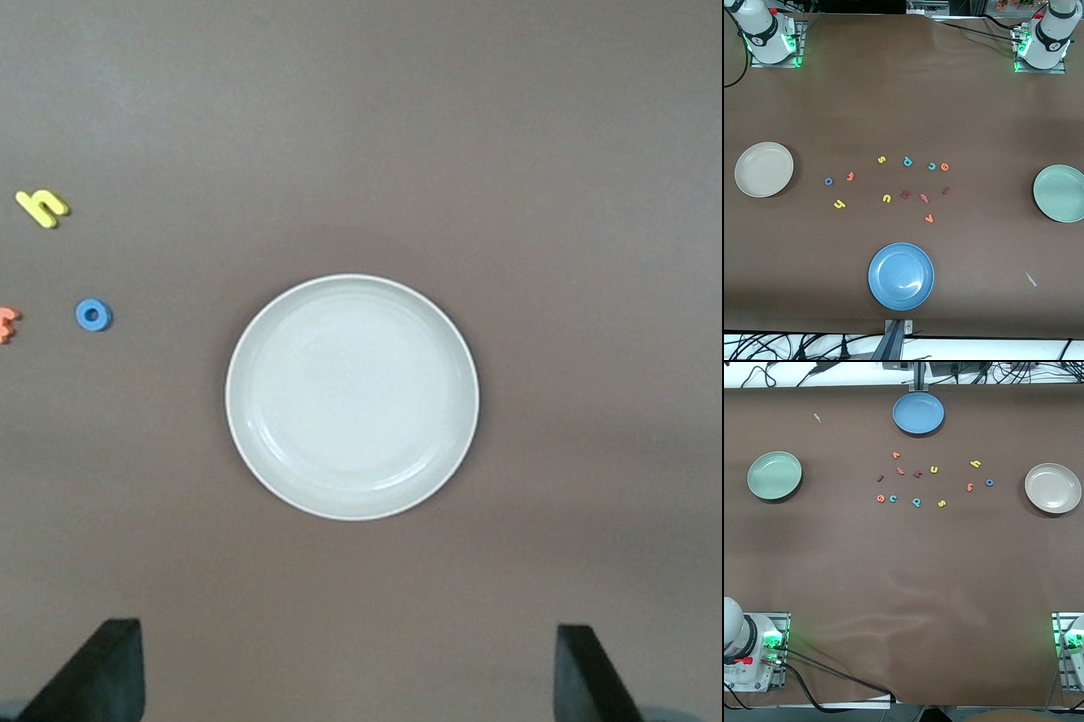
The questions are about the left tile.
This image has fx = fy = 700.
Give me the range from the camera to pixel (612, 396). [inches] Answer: 22.2 in.
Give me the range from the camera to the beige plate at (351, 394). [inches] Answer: 22.4 in.
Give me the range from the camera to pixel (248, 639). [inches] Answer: 24.6 in.
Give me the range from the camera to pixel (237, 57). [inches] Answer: 21.1 in.
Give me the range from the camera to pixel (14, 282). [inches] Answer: 22.8 in.
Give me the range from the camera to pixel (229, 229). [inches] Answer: 22.1 in.
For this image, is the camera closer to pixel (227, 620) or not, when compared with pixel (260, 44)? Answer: Nope.
